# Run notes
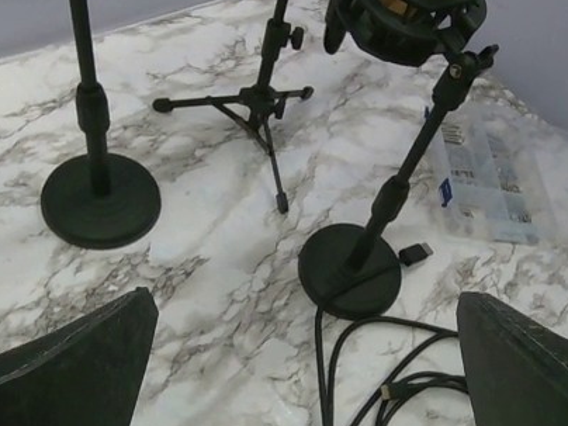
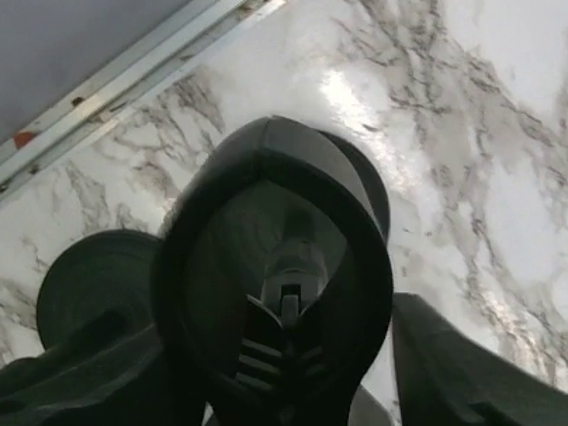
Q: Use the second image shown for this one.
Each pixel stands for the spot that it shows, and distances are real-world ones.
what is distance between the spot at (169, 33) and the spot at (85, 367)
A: 0.296 metres
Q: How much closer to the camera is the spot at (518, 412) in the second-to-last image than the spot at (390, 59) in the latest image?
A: 0.230 metres
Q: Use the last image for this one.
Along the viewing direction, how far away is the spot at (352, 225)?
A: 0.103 metres
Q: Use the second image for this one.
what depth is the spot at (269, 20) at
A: 0.336 metres
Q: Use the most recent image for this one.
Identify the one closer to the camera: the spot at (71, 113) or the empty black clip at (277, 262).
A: the empty black clip at (277, 262)
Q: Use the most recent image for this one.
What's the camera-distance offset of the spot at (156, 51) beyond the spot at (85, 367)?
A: 0.261 metres
